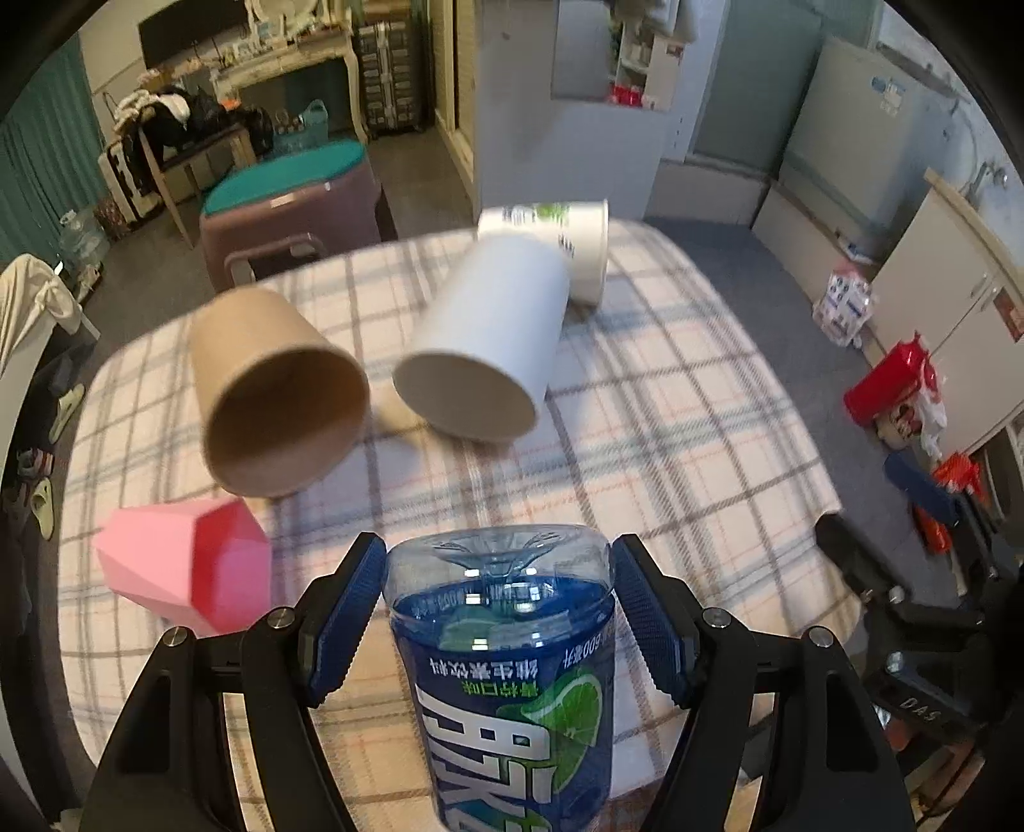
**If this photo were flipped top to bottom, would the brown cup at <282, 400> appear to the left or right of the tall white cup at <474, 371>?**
Left

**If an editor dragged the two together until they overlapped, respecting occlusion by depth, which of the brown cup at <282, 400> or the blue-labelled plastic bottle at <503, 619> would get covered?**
The brown cup

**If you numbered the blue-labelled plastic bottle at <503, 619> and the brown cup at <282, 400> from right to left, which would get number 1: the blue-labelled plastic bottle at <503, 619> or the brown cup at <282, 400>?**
The blue-labelled plastic bottle

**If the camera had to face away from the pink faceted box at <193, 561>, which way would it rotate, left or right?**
Right

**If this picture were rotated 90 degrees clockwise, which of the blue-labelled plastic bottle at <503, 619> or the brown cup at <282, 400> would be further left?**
The blue-labelled plastic bottle

